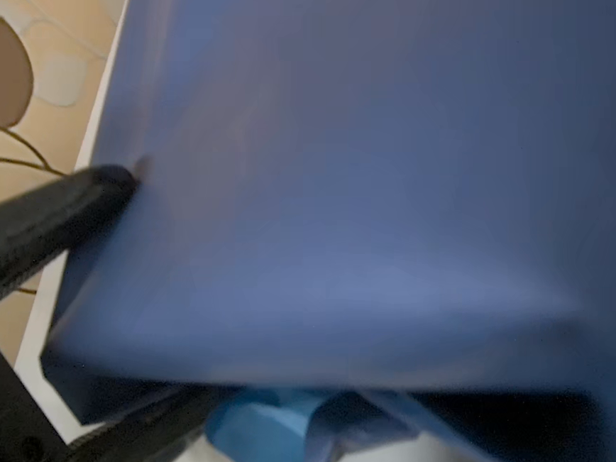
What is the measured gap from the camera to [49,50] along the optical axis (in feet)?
2.05

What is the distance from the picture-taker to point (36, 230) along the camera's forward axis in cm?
9.6

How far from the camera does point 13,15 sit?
605mm

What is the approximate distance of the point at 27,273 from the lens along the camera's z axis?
0.377 feet

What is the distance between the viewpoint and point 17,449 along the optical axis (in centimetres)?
13.0

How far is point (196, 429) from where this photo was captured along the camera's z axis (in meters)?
0.10

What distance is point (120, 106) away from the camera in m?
0.13

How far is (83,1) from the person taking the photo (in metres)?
0.65
